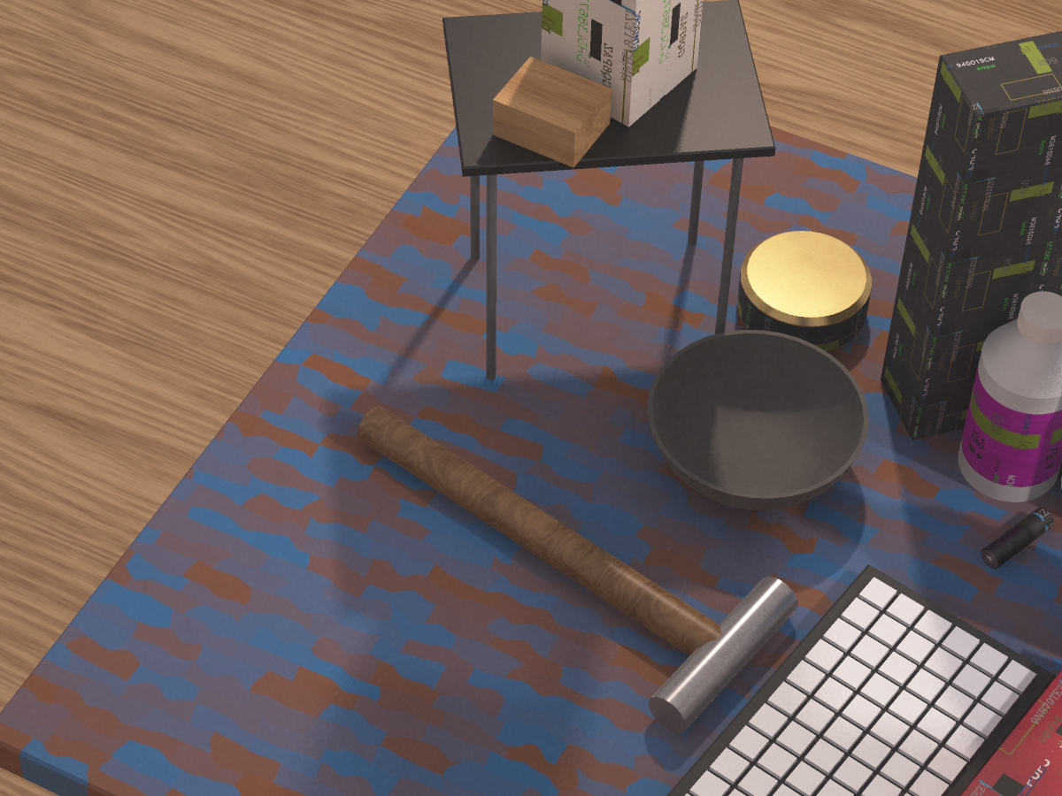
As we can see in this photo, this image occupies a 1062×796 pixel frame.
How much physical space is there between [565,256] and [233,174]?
3.177ft

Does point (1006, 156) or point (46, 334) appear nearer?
point (1006, 156)

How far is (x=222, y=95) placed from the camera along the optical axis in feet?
8.715

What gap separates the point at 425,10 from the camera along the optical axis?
2.751 metres

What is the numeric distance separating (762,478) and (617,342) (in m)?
0.144

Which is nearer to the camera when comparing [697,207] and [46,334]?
[697,207]

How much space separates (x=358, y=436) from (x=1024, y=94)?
1.506 ft

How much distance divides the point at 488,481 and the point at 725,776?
24.3cm

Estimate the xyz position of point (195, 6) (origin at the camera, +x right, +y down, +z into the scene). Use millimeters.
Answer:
(-368, -429, 2749)

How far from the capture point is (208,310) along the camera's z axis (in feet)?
8.055

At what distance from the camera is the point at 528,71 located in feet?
4.790

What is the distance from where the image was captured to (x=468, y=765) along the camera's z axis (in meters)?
1.418

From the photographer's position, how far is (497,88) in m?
1.491

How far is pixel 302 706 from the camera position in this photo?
1.442 meters

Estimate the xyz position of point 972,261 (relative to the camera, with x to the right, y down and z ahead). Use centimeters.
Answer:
(25.7, -7.9, 146.1)

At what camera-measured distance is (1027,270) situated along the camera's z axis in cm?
148.3

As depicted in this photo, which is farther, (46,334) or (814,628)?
(46,334)
